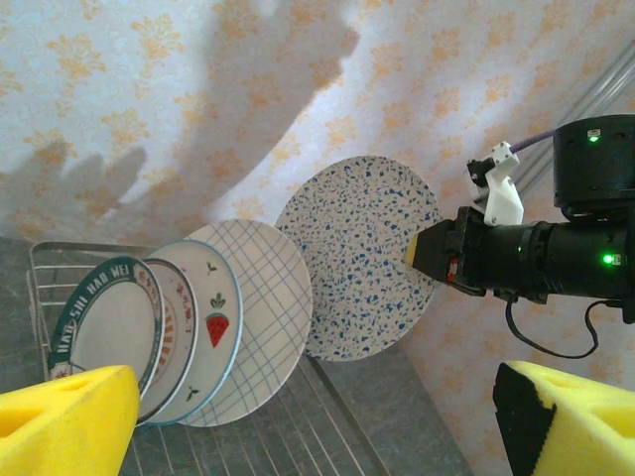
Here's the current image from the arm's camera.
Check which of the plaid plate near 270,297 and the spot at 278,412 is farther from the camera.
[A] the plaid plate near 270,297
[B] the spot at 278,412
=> [B]
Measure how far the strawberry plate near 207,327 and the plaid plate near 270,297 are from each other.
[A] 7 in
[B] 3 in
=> [B]
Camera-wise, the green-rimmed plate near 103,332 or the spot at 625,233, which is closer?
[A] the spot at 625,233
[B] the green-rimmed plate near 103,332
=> [A]
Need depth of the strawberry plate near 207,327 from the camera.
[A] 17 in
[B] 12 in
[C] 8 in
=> [A]
